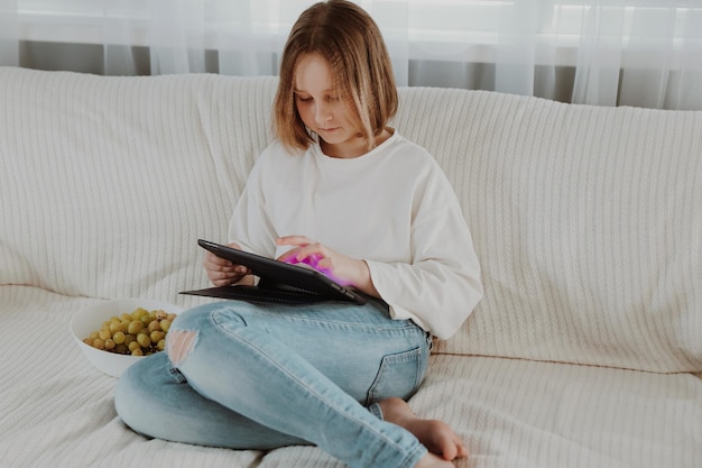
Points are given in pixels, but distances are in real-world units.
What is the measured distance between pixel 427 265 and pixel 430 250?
28 mm

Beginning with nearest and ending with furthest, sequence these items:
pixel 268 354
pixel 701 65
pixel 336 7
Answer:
1. pixel 268 354
2. pixel 336 7
3. pixel 701 65

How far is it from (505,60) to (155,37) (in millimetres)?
778

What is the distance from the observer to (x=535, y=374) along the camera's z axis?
1575 mm

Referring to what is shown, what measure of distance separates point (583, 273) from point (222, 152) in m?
0.73

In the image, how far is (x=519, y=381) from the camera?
1550 millimetres

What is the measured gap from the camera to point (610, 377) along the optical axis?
1.56 metres

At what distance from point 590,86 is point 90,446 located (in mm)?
1195

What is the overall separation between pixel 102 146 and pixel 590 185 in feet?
3.12

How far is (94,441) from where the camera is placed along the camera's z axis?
133 centimetres

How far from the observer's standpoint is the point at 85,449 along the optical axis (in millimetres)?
1310

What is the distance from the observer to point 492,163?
1.64 meters

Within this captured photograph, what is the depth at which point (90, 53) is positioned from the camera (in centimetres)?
215

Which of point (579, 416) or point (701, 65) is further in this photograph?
point (701, 65)

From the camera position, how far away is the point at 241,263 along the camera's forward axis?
141cm

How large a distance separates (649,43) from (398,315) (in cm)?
83

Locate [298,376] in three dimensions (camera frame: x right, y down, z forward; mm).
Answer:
(-73, 199, 1262)

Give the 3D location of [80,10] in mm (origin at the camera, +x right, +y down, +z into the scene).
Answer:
(-627, -517, 2086)

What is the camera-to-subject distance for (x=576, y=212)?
62.6 inches

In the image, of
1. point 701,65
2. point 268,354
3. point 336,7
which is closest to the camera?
point 268,354

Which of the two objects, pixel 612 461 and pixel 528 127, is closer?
pixel 612 461

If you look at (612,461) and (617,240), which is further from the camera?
(617,240)

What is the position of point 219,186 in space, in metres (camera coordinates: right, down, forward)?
(-0.26, -0.09, 1.77)
